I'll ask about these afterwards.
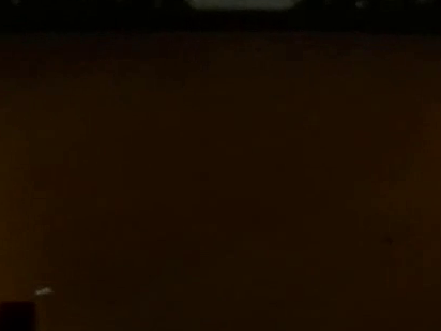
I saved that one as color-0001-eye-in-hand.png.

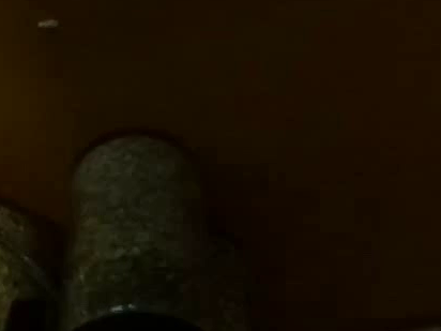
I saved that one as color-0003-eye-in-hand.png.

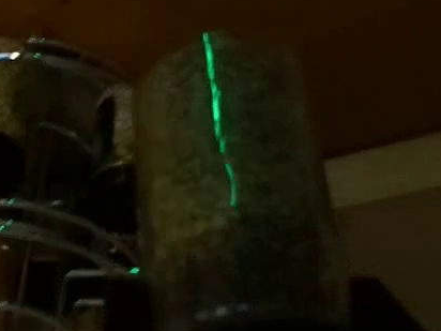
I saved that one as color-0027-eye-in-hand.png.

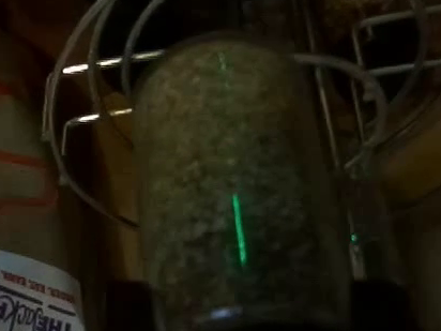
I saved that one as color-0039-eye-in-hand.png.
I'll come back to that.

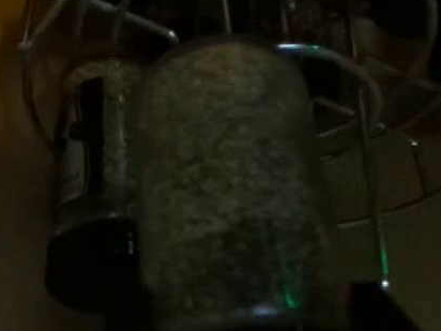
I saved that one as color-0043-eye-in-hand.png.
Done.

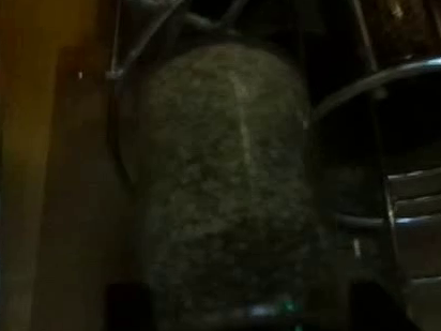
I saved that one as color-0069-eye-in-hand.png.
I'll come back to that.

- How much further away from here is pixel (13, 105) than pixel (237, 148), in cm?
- About 18.6 cm.
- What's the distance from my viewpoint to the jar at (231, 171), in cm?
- About 16.5 cm.
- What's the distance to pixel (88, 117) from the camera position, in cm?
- About 36.0 cm.
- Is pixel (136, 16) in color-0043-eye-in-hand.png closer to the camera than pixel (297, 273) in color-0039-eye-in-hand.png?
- No.
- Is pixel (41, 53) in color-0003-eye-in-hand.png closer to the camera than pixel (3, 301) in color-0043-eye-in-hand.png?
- Yes.
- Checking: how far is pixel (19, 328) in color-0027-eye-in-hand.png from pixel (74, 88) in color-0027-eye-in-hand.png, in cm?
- About 14.7 cm.
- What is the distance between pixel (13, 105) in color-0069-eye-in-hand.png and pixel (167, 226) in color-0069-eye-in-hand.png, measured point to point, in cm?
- About 21.4 cm.
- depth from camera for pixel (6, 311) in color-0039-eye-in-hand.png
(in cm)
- About 32.4 cm.
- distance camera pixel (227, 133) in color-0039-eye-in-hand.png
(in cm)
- About 16.2 cm.
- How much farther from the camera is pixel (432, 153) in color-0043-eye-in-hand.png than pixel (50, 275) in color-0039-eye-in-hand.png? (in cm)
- 10.1 cm.
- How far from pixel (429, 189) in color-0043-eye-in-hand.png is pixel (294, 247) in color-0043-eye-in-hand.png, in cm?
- About 28.9 cm.
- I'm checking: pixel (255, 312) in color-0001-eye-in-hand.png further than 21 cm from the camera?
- Yes.
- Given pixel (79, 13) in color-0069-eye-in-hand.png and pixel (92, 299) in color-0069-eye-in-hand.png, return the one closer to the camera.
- Pixel (92, 299) in color-0069-eye-in-hand.png.
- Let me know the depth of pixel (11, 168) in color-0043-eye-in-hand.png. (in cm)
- About 37.7 cm.
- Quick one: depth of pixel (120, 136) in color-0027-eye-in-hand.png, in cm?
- About 43.5 cm.
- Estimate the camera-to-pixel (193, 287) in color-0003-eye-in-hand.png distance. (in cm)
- About 21.0 cm.
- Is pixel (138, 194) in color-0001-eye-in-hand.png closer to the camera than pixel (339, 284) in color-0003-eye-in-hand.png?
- Yes.
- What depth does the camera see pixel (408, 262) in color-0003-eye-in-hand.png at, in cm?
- About 29.6 cm.
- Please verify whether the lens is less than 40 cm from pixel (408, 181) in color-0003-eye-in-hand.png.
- Yes.
